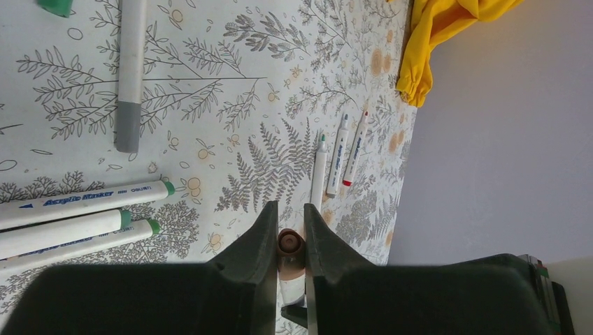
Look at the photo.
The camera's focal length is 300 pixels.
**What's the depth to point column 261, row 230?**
10.3 cm.

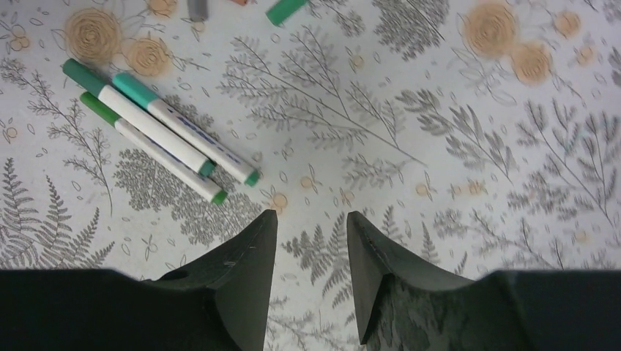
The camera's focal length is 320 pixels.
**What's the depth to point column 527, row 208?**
24.6 cm.

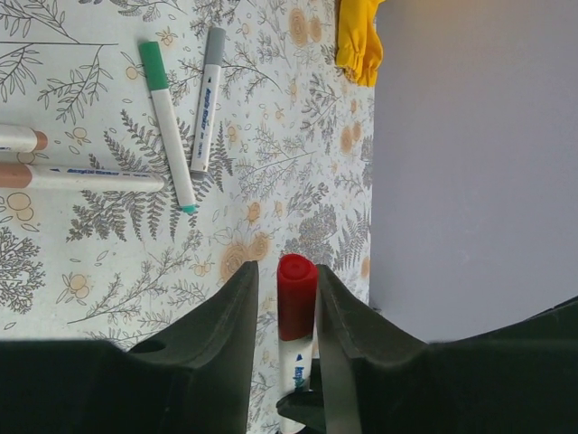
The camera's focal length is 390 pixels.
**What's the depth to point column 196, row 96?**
30.9 cm.

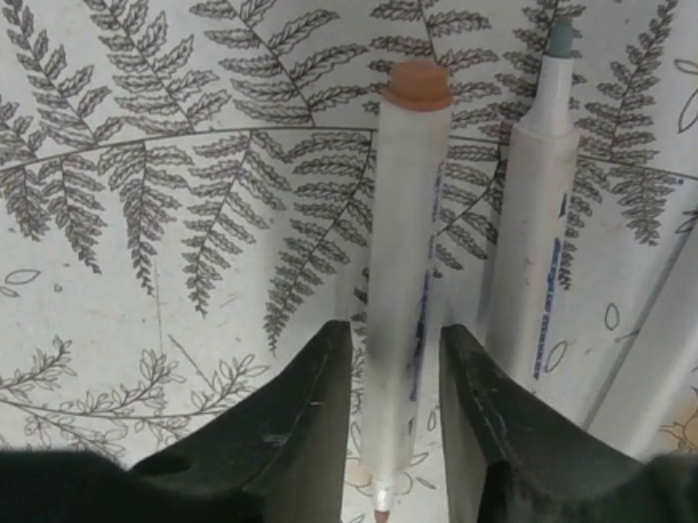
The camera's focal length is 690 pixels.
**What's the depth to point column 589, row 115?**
12.8 cm.

